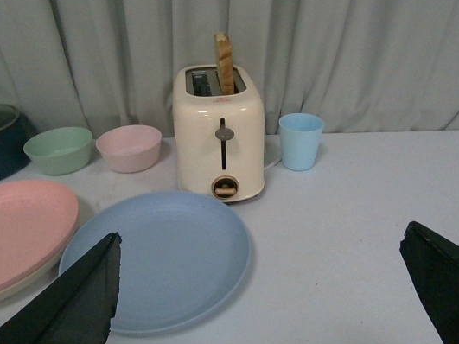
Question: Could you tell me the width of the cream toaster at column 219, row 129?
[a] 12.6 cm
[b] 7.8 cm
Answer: [a]

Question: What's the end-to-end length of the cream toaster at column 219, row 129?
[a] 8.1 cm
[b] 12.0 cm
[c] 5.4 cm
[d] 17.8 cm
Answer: [d]

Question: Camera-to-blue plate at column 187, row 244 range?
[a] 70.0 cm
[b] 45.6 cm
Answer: [b]

